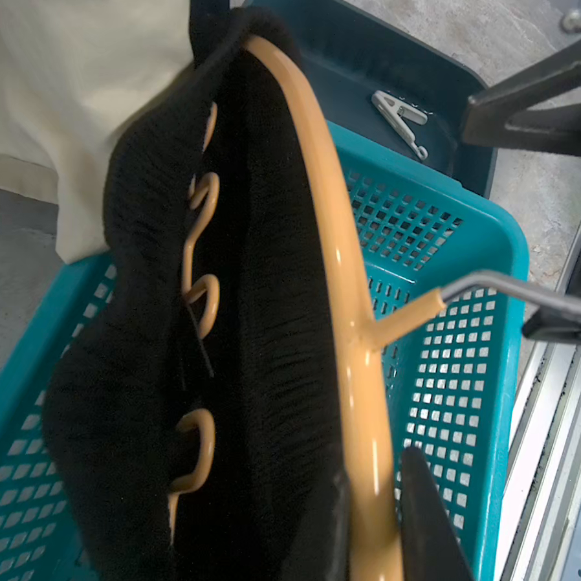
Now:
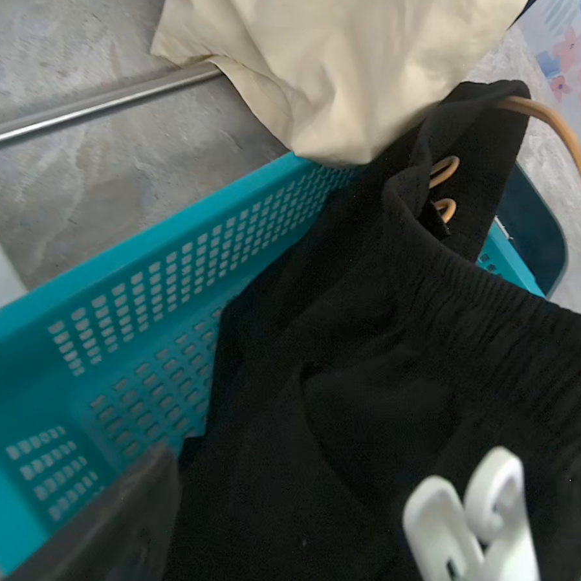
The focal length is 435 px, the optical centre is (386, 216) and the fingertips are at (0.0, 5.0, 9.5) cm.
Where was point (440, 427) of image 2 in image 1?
out of view
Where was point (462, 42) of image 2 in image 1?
[123, 24]
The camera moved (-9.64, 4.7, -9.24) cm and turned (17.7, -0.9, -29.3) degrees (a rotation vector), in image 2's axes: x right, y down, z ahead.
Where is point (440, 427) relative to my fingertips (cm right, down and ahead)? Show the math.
In image 1: out of view, so can't triangulate
Depth by eye ≈ 14.4 cm
Right of the camera ≈ 1.8 cm
Down from the camera ≈ 6.6 cm
From the fingertips = (right, down, depth) - fingertips = (1.8, 6.6, 14.4) - (0.0, 5.0, 9.5) = (1.8, 1.6, 4.9) cm
If I closed now, would that point be between the fingertips? no
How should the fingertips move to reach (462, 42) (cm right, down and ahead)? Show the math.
In image 1: (123, 24)
Lens distortion: small
Corrected for the turn = (123, 24) rotated by (-17.7, 0.9, 29.3) degrees = (242, 78)
Shift in x = 242 - 462 = -220 px
Pixels from centre = 242 - 386 = -144 px
Depth = (focal length · move right - pixels from centre · move ahead) / shift = (435 · (-9.64) - (-144) · (-9.24)) / (-220) = (-4193.4 - 1330.56) / (-220) = -5523.96 / (-220) = 25.1 cm
Right of the camera ≈ 4.4 cm
Down from the camera ≈ -9.4 cm
From the fingertips = (right, down, depth) - fingertips = (4.4, -9.4, 25.1) - (0.0, 5.0, 9.5) = (4.4, -14.4, 15.6) cm
If I closed now, would that point be between the fingertips? no
